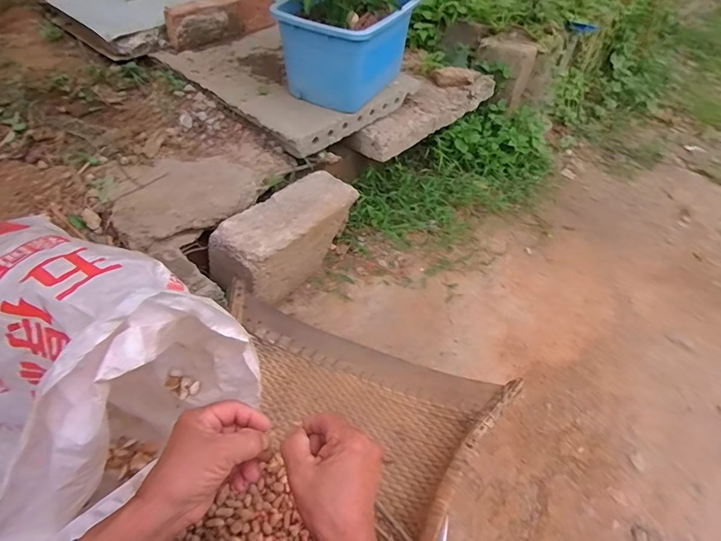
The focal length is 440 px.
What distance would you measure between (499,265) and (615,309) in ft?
1.04

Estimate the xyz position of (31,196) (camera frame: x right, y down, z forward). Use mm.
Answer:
(-659, -148, 876)

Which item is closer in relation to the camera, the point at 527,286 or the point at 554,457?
the point at 554,457

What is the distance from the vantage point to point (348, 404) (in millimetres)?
762

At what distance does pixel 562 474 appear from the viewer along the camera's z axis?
2.833 feet

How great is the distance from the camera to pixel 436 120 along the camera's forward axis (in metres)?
1.34

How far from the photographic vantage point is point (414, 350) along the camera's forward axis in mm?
1028

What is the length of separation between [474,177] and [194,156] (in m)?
0.86

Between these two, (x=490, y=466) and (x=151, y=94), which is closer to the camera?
(x=490, y=466)

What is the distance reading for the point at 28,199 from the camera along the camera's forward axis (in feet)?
2.86

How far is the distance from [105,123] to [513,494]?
48.33 inches

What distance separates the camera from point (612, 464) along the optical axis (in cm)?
89.1

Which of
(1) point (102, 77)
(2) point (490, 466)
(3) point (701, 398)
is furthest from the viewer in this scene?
(1) point (102, 77)

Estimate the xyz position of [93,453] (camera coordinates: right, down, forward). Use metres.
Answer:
(-0.264, 0.181, 0.432)

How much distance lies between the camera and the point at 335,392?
771 mm

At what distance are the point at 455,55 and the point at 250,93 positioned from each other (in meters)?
0.78

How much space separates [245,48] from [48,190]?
0.73m

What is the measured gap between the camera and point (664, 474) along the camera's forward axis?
887mm

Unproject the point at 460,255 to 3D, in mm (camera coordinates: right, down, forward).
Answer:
(281, -42, 1229)

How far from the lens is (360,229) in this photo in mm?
1223

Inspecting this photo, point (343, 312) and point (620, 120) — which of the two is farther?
point (620, 120)

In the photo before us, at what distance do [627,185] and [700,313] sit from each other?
55.4cm

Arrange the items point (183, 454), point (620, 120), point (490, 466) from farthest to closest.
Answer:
point (620, 120) > point (490, 466) > point (183, 454)
